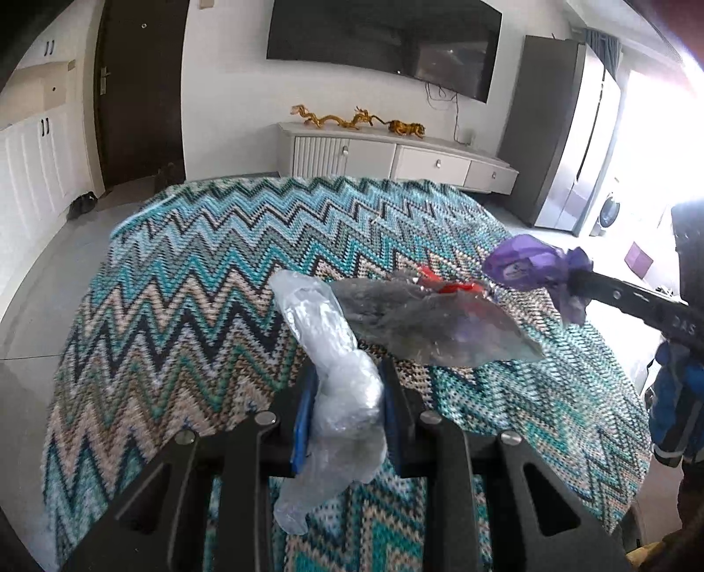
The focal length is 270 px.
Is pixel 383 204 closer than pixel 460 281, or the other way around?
pixel 460 281

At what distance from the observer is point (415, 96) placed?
138.8cm

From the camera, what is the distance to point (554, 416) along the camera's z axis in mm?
158

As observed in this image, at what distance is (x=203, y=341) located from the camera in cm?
17.6

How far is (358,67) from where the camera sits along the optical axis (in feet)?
3.81

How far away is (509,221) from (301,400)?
7.159 feet

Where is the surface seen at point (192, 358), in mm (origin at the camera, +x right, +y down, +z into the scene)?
(-110, 43, 164)

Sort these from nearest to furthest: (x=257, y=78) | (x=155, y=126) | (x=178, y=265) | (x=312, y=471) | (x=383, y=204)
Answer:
(x=312, y=471), (x=178, y=265), (x=383, y=204), (x=257, y=78), (x=155, y=126)

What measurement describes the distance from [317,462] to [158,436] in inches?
4.32

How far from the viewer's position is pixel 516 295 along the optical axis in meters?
0.27

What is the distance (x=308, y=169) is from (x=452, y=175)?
97.9cm

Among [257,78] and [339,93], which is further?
[339,93]

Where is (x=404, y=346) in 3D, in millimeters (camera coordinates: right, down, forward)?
(40, 36, 189)

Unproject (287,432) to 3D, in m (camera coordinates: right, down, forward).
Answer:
(-0.018, 0.041, 0.073)

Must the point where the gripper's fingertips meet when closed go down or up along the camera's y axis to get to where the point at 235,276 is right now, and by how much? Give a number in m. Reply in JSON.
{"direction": "up", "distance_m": 0.053}

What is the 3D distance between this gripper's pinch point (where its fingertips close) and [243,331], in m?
0.10

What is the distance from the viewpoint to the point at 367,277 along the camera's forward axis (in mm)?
254

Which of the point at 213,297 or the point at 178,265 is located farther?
the point at 178,265

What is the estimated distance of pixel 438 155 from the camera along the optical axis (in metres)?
1.47

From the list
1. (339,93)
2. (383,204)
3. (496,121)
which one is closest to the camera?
(383,204)

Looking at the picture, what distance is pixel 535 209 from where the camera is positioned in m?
1.68

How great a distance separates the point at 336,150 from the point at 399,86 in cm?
68.5

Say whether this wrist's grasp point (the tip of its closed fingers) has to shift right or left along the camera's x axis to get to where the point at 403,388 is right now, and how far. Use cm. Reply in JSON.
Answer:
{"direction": "right", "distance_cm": 2.1}

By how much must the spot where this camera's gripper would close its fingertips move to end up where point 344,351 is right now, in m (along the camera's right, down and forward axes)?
(-0.001, -0.013, -0.026)

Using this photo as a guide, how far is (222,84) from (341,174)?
90.1 cm

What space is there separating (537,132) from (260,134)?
2.03 m

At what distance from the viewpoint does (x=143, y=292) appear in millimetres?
196
